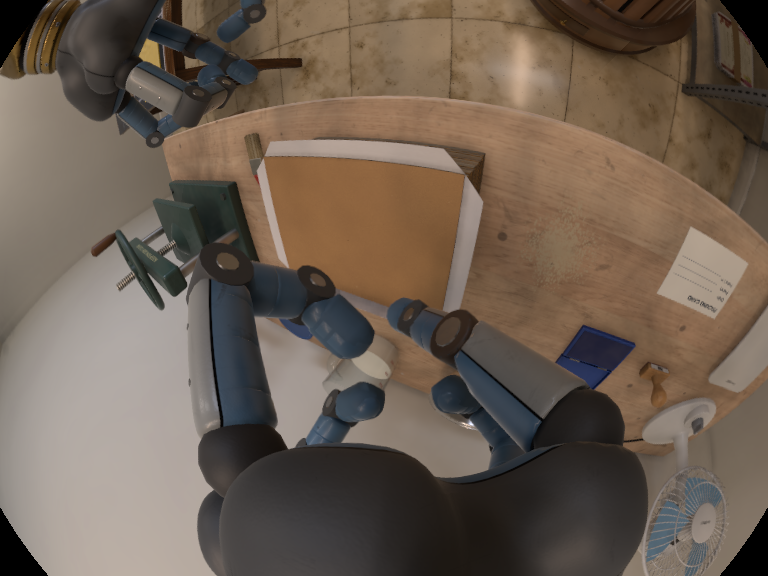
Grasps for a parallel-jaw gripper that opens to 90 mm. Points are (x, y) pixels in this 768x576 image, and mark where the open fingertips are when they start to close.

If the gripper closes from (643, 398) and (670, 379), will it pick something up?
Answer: Yes

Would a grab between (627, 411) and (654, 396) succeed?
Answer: No

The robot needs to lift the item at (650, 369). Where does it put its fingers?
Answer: [[644, 391], [669, 389]]

